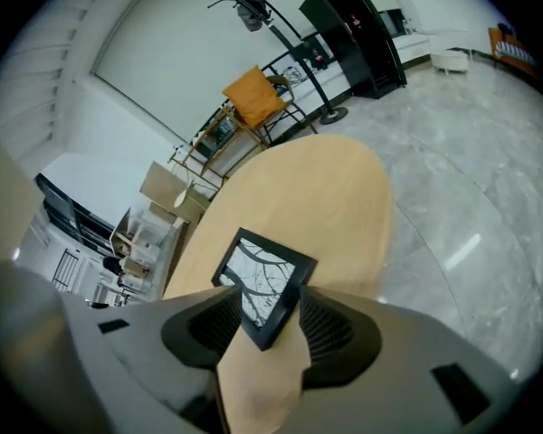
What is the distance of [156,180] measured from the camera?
4.794 feet

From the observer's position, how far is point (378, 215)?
0.123 m

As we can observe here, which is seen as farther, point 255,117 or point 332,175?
point 255,117

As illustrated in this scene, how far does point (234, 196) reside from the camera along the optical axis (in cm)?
36.0

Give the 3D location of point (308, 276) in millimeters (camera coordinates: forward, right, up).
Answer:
(137, 40, -64)

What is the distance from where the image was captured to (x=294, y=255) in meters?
0.157

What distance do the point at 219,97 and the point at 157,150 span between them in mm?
941

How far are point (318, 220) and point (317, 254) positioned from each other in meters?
0.045

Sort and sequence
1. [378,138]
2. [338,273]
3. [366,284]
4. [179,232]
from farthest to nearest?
[179,232] → [378,138] → [338,273] → [366,284]

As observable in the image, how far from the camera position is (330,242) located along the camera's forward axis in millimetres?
143

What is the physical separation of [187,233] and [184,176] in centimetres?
79.7

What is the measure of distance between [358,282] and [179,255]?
78.15 inches

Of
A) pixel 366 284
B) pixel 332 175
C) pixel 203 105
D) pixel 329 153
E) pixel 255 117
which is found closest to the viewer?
pixel 366 284

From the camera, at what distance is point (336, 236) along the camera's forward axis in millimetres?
143

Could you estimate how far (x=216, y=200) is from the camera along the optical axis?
0.441m

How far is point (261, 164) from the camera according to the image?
35.9 cm

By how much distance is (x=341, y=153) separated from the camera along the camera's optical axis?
0.646 ft

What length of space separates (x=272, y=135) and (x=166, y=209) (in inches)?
73.38

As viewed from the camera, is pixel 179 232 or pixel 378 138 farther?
pixel 179 232

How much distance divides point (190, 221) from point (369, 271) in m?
2.274

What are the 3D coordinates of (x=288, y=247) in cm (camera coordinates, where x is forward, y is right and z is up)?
(17.5, 2.2, -4.0)

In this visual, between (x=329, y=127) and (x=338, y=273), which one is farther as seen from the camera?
(x=329, y=127)

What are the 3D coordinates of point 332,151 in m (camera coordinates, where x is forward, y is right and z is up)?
(0.212, 0.105, 0.113)
